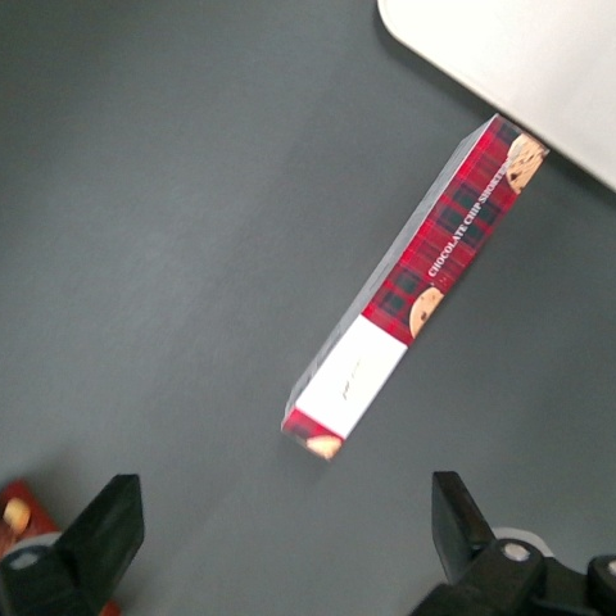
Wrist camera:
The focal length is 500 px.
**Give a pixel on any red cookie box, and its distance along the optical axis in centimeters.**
(419, 276), 31 cm

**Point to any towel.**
This photo doesn't show any towel.

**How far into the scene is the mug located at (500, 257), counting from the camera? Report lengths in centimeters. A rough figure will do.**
No mug in view, so I can't say.

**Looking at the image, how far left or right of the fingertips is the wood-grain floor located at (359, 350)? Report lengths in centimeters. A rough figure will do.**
I can't answer that: there isn't a wood-grain floor in the photo.

